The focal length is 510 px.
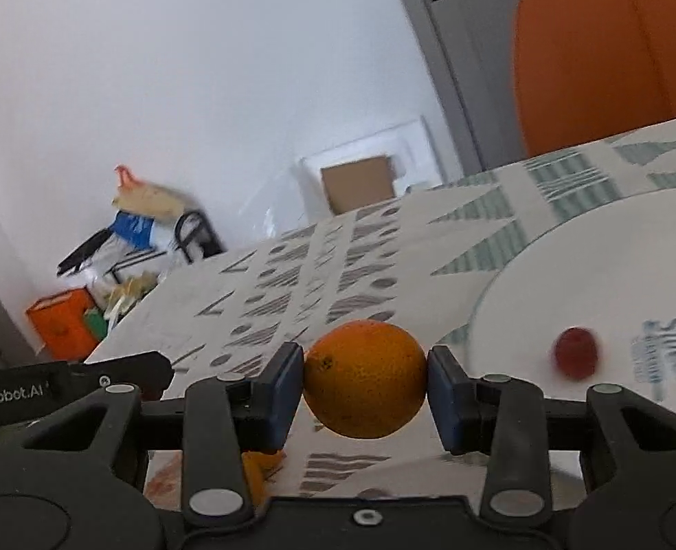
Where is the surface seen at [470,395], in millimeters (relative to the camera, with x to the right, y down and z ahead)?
(27, 25, 101)

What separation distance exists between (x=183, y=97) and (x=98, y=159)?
1.680 ft

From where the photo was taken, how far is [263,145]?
1812 mm

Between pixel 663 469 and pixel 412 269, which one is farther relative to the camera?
pixel 412 269

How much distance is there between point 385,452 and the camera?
245 millimetres

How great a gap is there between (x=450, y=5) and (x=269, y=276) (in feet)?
4.361

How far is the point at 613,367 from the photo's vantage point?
21.8 cm

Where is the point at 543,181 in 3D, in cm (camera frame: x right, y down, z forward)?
(18.2, -8.1, 42.4)

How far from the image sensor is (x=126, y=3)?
161.5 cm

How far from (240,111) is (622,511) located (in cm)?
186.0

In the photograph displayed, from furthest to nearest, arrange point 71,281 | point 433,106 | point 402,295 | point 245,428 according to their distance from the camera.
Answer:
point 71,281 > point 433,106 > point 402,295 > point 245,428

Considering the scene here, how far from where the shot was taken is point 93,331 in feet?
7.300

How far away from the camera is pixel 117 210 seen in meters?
2.070

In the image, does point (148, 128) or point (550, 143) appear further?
point (148, 128)

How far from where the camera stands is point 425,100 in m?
1.618

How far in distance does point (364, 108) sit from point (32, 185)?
1.615 meters

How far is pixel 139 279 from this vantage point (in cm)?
200.3

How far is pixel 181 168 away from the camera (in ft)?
6.302

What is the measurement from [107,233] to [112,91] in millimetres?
592

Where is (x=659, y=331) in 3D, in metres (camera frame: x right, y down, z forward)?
(0.160, 0.031, 0.221)

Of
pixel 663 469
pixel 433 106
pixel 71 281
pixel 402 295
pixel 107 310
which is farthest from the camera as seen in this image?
pixel 71 281

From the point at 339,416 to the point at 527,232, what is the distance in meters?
0.277

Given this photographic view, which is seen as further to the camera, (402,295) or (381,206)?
(381,206)
